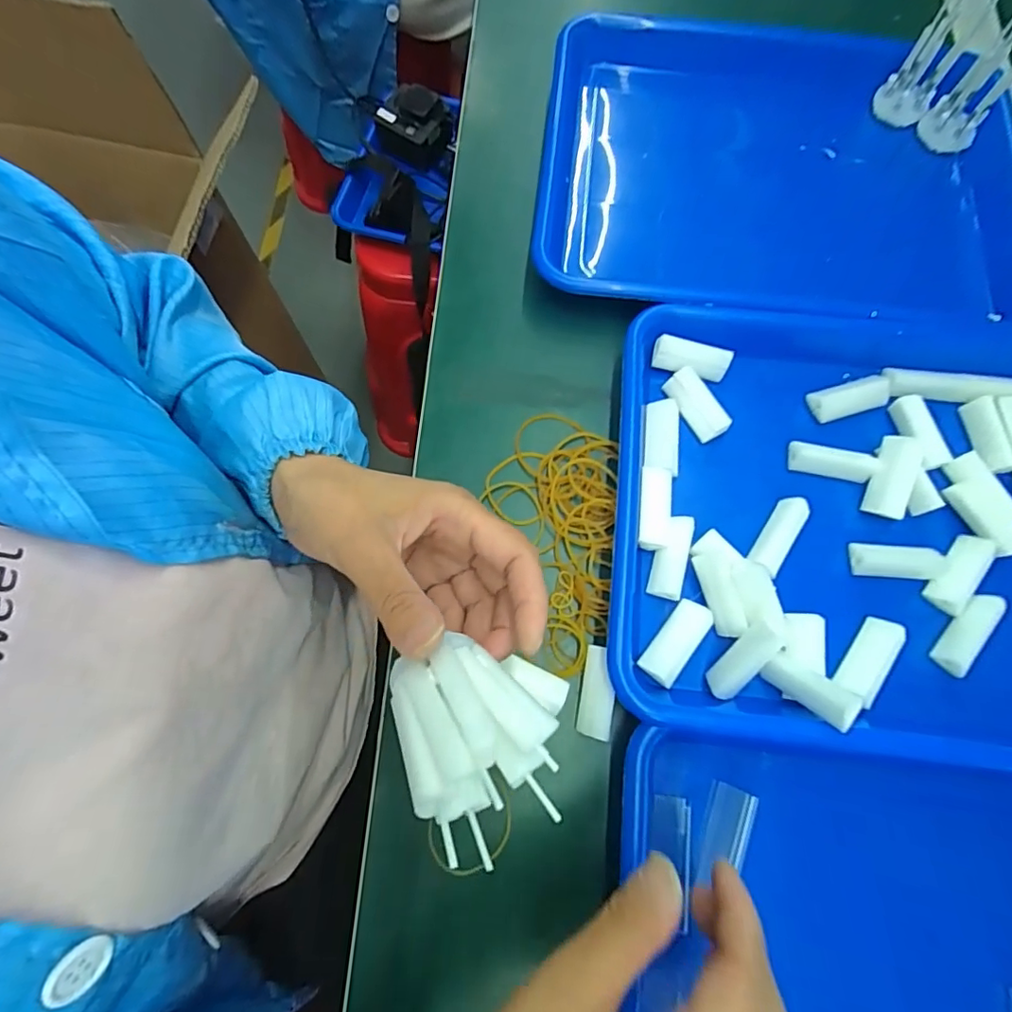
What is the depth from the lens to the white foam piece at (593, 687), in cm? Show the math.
Opposite edges: (602, 646), (591, 738)
Physical size parallel to the image plane ~ 4.9 cm
Size in the image = sqrt((602 - 591)**2 + (738 - 646)**2) = 93 px
Focal length ~ 540 px
Depth = focal length * physical size / size in the image = 540 * 4.9 / 93 = 28.5 cm
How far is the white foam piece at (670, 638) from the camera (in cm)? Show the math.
Opposite edges: (701, 604), (651, 678)
Physical size parallel to the image plane ~ 4.8 cm
Size in the image = sqrt((701 - 651)**2 + (678 - 604)**2) = 89 px
Depth = focal length * physical size / size in the image = 540 * 4.8 / 89 = 29.1 cm
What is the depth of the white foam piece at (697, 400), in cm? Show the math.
Opposite edges: (673, 373), (720, 436)
Physical size parallel to the image plane ~ 4.8 cm
Size in the image = sqrt((720 - 673)**2 + (436 - 373)**2) = 79 px
Depth = focal length * physical size / size in the image = 540 * 4.8 / 79 = 32.8 cm
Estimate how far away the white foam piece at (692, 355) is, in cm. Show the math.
Opposite edges: (653, 349), (729, 368)
Physical size parallel to the image plane ~ 4.9 cm
Size in the image = sqrt((729 - 653)**2 + (368 - 349)**2) = 78 px
Depth = focal length * physical size / size in the image = 540 * 4.9 / 78 = 33.9 cm
